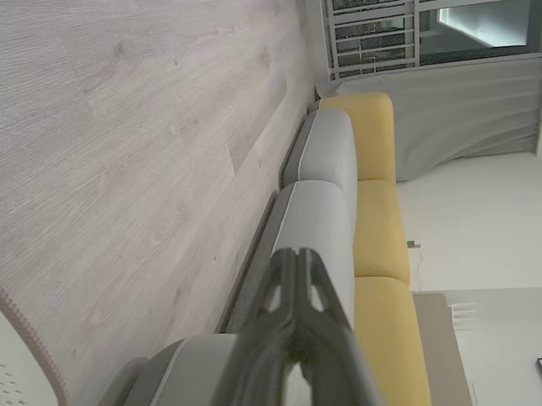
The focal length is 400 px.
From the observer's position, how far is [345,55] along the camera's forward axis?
3.883 meters

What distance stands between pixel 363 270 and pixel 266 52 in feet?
4.240

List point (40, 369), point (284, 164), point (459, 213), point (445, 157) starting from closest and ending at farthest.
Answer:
point (40, 369) → point (284, 164) → point (459, 213) → point (445, 157)

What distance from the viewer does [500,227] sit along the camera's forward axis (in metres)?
2.864

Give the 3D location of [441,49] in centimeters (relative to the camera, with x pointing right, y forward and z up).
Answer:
(166.6, 374.2, 151.1)

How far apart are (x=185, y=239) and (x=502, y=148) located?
371.2 cm

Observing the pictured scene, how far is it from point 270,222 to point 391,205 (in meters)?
1.419

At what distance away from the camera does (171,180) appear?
40.54 inches

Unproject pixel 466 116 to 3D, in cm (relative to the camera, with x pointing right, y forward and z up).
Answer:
(183.3, 358.0, 82.8)

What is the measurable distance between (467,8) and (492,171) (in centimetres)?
156.2

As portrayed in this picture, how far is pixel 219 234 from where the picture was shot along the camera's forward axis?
129.4 cm

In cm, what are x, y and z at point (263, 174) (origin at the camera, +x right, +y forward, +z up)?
(-3.5, 185.1, 13.6)

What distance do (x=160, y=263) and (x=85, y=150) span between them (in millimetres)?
324

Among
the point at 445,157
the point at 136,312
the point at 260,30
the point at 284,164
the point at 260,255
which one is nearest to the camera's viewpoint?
the point at 136,312

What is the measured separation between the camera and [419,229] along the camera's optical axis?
301.9 cm

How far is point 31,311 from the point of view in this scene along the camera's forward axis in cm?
60.0

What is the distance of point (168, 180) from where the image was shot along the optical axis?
101.4 centimetres

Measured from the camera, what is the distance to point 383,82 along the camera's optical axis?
360.6cm

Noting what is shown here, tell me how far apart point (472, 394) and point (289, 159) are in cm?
171.3

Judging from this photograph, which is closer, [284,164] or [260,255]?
[260,255]

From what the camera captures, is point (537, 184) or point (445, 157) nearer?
point (537, 184)

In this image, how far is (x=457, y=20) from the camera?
11.855 feet

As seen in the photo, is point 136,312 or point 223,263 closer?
point 136,312
